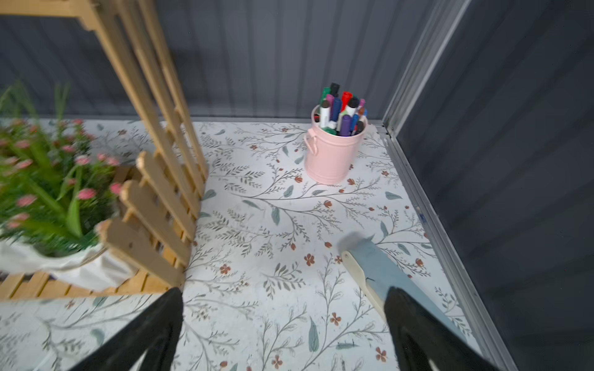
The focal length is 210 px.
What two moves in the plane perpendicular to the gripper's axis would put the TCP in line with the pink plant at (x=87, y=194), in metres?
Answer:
left 0.222m, then down 0.024m
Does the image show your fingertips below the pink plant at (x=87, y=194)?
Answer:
yes
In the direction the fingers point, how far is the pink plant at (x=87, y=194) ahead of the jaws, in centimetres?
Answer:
about 13.4cm
